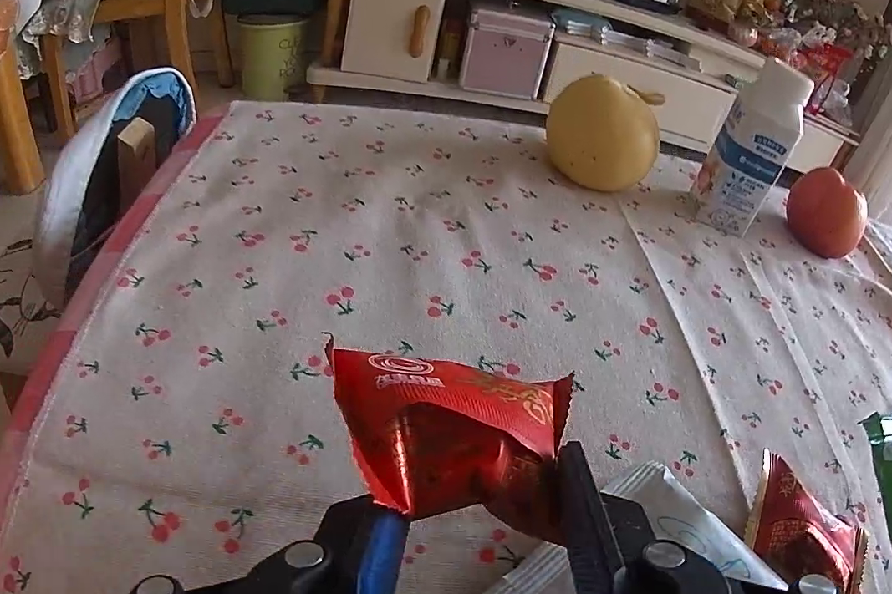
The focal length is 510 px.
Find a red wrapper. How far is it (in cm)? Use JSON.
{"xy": [444, 438], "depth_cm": 10.5}
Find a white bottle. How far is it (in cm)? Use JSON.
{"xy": [765, 124], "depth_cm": 29.2}
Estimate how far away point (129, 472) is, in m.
0.150
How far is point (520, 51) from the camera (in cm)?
118.2
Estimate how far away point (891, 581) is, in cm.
17.4
